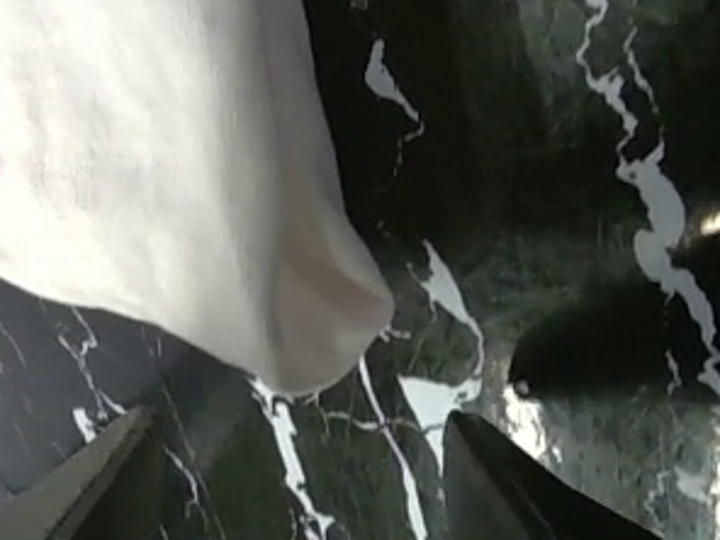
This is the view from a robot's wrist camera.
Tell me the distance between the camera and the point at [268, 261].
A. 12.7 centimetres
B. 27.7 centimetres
A
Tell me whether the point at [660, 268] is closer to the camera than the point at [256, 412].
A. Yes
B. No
A
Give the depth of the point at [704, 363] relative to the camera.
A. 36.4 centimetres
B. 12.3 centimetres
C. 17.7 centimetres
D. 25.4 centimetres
B
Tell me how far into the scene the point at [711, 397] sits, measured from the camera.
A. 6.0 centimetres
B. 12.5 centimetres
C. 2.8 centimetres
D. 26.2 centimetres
B
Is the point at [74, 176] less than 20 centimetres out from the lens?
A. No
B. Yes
B
